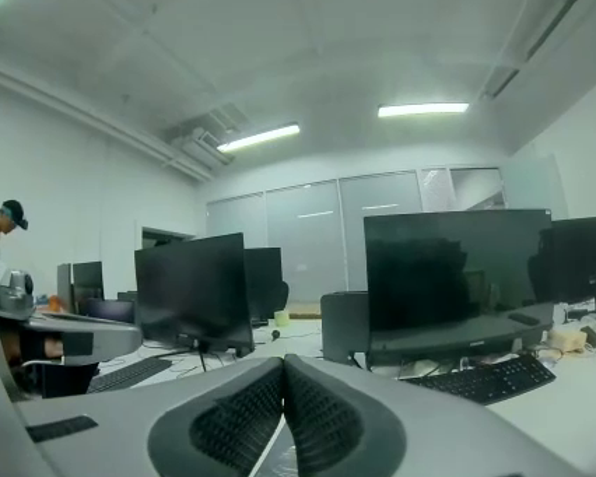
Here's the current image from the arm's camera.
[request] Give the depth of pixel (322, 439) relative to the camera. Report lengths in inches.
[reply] 2.6
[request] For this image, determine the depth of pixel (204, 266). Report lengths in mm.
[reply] 690
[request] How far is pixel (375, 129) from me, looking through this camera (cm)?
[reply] 337.3
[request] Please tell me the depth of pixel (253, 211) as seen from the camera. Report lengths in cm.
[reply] 368.3
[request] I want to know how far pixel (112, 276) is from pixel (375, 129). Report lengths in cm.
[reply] 459.2
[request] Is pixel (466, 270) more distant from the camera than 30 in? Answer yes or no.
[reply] no
